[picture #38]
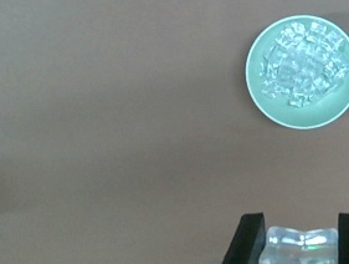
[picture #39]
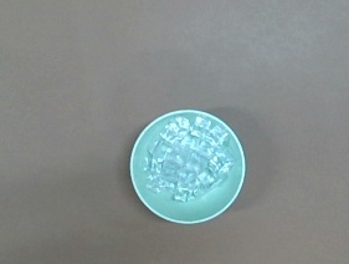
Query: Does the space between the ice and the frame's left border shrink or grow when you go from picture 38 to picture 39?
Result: Shrink.
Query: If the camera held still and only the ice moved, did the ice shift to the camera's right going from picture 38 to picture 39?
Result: No.
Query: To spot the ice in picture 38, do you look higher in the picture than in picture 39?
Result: Yes.
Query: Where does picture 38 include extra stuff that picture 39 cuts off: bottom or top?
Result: Bottom.
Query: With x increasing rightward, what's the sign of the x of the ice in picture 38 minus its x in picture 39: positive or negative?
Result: Positive.
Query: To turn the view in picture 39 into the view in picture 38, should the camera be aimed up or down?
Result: Down.
